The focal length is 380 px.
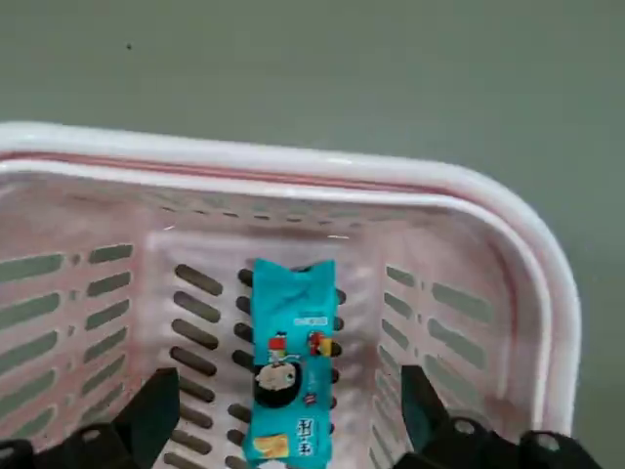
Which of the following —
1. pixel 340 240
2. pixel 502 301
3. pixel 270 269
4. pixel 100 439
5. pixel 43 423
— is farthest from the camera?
pixel 340 240

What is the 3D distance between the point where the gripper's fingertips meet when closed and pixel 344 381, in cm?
11.7

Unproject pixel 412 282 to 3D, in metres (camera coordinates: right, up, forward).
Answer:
(0.051, -0.024, 0.195)

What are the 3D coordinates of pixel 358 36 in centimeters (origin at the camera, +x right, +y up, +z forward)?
(3.0, 13.2, 24.8)

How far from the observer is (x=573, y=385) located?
0.108 metres

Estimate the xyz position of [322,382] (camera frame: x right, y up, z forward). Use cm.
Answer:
(0.5, -8.6, 22.2)

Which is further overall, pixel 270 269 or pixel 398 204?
pixel 270 269

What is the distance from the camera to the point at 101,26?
0.236m

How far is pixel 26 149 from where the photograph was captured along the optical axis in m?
0.094

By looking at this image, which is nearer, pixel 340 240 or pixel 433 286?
pixel 433 286

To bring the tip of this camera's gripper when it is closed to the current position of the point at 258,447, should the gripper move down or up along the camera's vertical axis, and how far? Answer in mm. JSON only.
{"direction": "down", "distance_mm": 69}

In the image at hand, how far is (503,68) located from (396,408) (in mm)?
231

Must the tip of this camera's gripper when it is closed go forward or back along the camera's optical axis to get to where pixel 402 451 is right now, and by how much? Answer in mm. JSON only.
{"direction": "forward", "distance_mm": 36}

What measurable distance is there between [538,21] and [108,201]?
11.52 inches

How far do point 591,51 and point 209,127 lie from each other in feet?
0.876

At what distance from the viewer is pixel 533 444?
88 mm

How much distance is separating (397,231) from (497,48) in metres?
0.163

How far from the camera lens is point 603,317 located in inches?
10.73

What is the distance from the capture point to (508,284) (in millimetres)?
117

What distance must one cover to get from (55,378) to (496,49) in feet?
1.042

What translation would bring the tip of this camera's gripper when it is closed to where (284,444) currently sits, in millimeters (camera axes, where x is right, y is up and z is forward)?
(-9, -67, 64)

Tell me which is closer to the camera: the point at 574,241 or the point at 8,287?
the point at 8,287

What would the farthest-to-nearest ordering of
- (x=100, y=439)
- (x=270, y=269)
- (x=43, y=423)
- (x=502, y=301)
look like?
(x=270, y=269) > (x=43, y=423) > (x=502, y=301) > (x=100, y=439)

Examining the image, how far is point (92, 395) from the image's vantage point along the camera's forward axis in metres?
0.194

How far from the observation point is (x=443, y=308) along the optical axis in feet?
0.531

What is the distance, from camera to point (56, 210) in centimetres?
13.8

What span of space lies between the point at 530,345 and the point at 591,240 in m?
0.209
